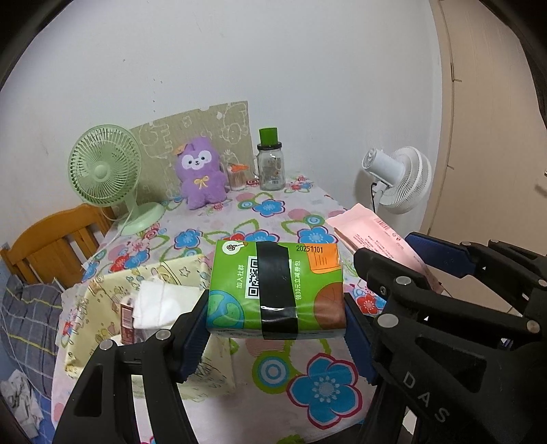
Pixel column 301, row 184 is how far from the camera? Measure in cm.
65.2cm.
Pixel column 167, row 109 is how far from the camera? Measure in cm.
50.5cm.
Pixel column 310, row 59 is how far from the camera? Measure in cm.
52.7cm.
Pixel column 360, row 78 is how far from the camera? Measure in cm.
60.0cm.
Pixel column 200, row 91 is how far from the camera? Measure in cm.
50.9cm.
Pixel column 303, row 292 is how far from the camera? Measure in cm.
10.5cm.
